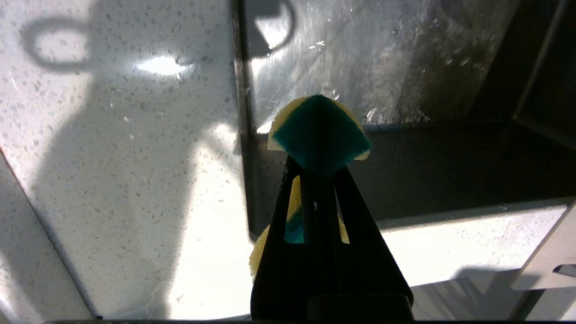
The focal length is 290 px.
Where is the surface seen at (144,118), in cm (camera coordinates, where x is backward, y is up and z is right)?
(-19.8, 3.2, -9.6)

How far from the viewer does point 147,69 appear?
0.18 m

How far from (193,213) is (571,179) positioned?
457 millimetres

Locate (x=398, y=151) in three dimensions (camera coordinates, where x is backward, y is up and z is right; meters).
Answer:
(-0.428, 0.022, 0.163)

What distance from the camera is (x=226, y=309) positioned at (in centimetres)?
31.0

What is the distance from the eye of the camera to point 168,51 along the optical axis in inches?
7.10

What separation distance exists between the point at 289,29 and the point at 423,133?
0.26 meters

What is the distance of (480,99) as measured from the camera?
482 mm

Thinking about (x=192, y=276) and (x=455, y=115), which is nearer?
(x=192, y=276)

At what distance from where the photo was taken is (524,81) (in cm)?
47.4

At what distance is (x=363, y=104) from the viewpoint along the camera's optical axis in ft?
1.50

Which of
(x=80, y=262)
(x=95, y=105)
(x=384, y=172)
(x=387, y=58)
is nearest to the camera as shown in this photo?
(x=95, y=105)

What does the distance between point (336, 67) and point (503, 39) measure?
263 millimetres

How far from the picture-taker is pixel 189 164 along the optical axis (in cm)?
22.0

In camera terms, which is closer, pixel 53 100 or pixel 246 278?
pixel 53 100

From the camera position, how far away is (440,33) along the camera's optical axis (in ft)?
1.40

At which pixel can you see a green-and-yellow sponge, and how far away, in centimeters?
(317, 130), 10.8 centimeters

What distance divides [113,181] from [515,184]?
0.44m
